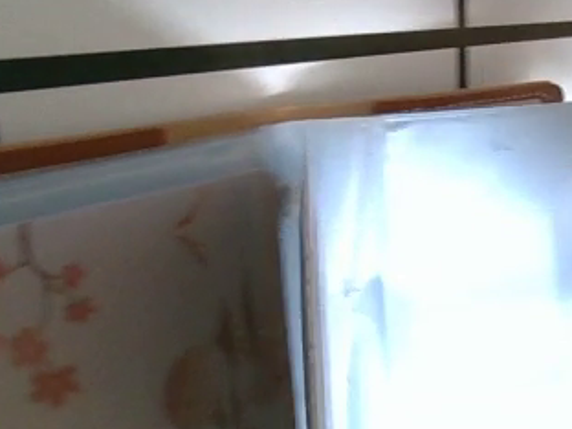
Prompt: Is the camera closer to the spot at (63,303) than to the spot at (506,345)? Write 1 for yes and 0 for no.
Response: 1

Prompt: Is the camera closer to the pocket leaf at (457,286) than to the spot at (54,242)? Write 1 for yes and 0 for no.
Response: 0

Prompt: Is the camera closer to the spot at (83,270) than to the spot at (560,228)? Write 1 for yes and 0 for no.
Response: 1

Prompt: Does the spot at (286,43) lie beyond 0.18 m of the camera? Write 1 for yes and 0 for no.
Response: 0

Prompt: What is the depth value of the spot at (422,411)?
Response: That's 0.133 m.

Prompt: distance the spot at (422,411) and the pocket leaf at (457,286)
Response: Approximately 0.025 m.

